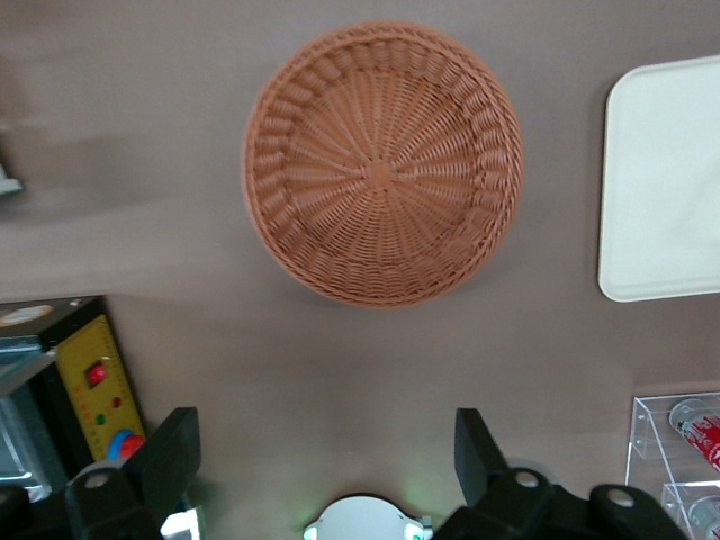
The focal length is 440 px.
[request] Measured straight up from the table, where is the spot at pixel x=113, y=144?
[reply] ~0.0 cm.
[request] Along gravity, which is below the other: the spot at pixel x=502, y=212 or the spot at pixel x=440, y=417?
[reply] The spot at pixel x=440, y=417.
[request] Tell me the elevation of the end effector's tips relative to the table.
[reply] ~38.5 cm.
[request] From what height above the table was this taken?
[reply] ~52.1 cm.
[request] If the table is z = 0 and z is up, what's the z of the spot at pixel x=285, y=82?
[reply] ~5.2 cm.
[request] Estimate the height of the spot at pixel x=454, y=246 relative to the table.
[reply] ~2.6 cm.
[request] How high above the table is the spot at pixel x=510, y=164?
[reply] ~5.7 cm.
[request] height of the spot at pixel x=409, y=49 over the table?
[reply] ~4.4 cm.
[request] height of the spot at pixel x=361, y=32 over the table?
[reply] ~5.7 cm.
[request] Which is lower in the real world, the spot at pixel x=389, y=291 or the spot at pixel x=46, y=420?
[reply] The spot at pixel x=389, y=291.
